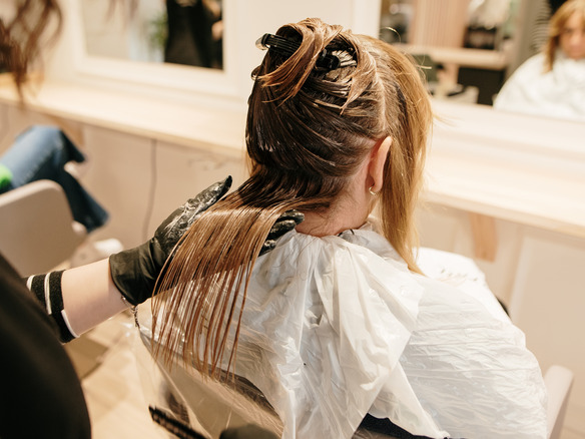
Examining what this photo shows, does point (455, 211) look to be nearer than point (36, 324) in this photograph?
No

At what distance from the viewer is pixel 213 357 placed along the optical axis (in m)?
0.70

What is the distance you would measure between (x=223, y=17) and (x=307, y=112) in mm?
1322

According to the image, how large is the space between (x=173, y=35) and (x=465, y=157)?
1.25 metres

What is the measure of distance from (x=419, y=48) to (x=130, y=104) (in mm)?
1167

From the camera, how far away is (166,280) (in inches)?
29.0

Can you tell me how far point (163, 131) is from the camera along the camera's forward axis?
1676 mm

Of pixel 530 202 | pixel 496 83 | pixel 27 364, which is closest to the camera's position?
pixel 27 364

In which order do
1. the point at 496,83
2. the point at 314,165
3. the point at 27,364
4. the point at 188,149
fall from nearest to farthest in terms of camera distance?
the point at 27,364 < the point at 314,165 < the point at 496,83 < the point at 188,149

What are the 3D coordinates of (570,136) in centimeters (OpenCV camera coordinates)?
(78, -23, 143)

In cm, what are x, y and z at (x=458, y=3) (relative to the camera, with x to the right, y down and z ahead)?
(47, -62, 143)

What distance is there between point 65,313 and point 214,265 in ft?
1.09

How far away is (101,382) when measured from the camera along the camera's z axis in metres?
1.78

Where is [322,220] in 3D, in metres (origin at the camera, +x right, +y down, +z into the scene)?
(0.05, 0.00, 0.84)

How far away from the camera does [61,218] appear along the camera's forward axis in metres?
1.49

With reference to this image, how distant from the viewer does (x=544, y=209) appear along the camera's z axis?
47.0 inches

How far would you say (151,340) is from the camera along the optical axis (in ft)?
2.57

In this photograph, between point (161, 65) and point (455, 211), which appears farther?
point (161, 65)

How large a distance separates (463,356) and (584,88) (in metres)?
1.00

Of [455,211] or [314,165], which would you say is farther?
[455,211]

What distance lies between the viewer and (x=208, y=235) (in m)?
0.73

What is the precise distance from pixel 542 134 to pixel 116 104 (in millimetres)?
1564

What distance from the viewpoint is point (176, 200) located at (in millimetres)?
2217
